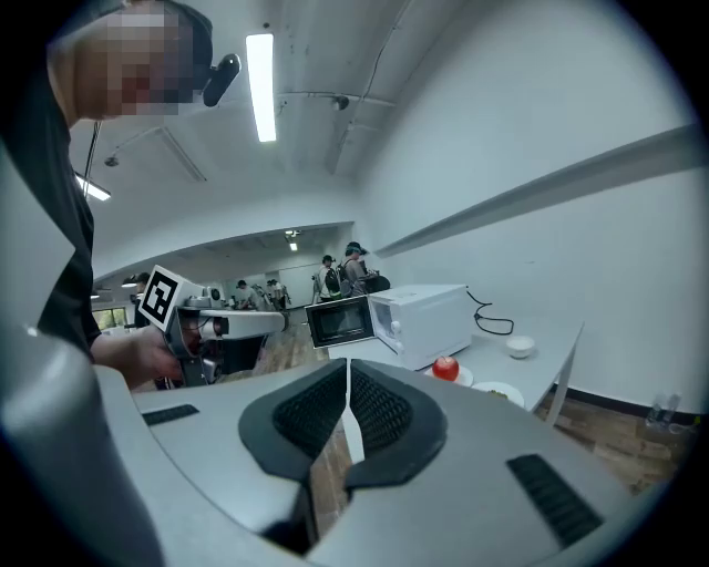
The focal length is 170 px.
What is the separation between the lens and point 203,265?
13.978 feet

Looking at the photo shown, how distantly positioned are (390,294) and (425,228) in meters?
1.276

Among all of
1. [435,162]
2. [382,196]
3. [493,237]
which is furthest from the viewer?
[382,196]

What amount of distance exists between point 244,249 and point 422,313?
572.1cm

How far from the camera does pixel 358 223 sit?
3.060 m

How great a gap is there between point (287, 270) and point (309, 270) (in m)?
0.725

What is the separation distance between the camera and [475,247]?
1265 millimetres

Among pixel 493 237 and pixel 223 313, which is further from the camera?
pixel 493 237

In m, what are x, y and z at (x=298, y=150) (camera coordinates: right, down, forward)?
(-0.903, -2.160, 2.343)

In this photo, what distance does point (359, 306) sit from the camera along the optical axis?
912mm

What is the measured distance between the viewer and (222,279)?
15.020ft

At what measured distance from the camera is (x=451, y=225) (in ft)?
4.805

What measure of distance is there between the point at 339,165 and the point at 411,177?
1699mm

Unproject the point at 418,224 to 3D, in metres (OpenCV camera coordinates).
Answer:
(0.738, -0.605, 1.753)

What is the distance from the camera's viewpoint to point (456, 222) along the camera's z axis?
1.394 meters

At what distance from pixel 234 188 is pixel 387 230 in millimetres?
2822

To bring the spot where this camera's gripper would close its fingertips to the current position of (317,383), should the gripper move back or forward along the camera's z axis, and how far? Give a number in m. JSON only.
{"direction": "back", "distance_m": 0.026}

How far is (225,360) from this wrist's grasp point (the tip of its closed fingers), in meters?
0.206

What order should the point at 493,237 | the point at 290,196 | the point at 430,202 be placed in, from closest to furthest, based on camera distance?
the point at 493,237 < the point at 430,202 < the point at 290,196

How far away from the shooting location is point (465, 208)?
1146 mm

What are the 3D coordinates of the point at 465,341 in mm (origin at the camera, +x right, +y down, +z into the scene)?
(441, 247, 554)

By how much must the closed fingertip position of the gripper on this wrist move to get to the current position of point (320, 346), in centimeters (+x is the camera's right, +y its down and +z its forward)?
(-16.9, 32.7, 78.3)

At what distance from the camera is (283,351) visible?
281.6 cm

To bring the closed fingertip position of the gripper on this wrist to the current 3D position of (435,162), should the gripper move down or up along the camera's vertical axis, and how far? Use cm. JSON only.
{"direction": "up", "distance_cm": 112.6}

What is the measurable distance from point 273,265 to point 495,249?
5.486 metres

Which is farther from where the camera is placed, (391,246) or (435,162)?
(391,246)

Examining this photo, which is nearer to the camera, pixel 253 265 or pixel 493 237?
pixel 493 237
